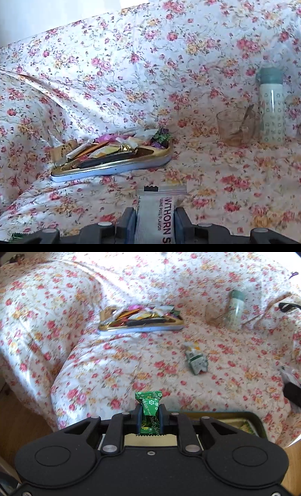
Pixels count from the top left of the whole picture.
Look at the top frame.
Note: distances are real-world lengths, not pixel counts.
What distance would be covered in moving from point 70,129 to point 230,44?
0.533 meters

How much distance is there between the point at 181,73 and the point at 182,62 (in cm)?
3.4

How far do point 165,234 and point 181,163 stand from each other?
0.458m

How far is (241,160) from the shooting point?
529 millimetres

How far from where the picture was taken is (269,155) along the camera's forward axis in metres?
0.514

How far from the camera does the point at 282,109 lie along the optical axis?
0.572 meters

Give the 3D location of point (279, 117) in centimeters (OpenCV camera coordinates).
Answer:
(31.3, -1.7, 57.0)

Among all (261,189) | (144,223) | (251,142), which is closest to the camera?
(144,223)

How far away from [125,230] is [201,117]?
0.651 m

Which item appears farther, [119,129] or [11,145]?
[119,129]

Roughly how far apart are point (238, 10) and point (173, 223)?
591 millimetres

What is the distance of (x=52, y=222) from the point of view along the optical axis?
43.6 cm

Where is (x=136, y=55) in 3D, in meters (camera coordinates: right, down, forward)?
(-0.036, -0.174, 0.648)

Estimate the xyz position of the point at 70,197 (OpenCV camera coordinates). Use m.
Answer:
(-0.175, 0.159, 0.521)

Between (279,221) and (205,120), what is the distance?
431mm

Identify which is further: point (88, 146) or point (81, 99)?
point (81, 99)

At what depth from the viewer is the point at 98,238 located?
79 mm

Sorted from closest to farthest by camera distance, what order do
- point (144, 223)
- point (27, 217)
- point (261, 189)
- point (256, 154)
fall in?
point (144, 223), point (261, 189), point (27, 217), point (256, 154)

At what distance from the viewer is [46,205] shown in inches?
19.58

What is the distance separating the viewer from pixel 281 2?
0.523 metres

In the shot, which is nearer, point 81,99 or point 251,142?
point 251,142

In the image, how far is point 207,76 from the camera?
0.645 meters

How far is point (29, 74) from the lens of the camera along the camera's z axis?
2.398ft
